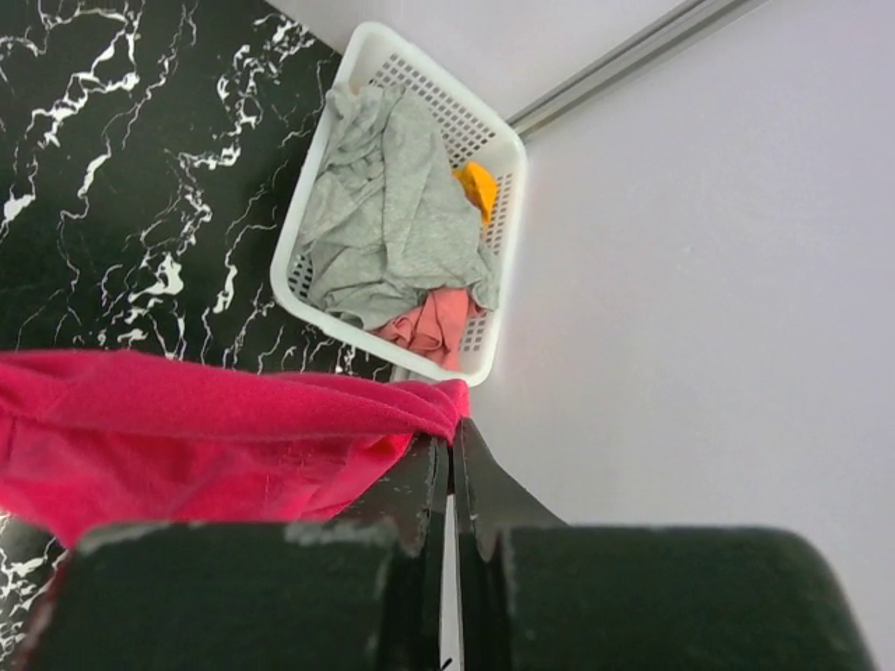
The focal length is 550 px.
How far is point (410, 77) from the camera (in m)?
0.634
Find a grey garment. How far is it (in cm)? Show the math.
Position in the image: (389, 231)
Opposite edges: (368, 87), (406, 311)
Size in pixels = √((406 − 368)² + (311 − 87)²) = 227 px
Actual size ≈ 22.8 cm
Distance from the camera = focal length × actual size / size in pixels = 550 × 22.8 / 227 = 55.2 cm
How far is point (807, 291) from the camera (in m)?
0.378
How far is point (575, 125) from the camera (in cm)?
64.8
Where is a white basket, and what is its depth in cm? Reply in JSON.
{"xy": [383, 59], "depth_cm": 61.2}
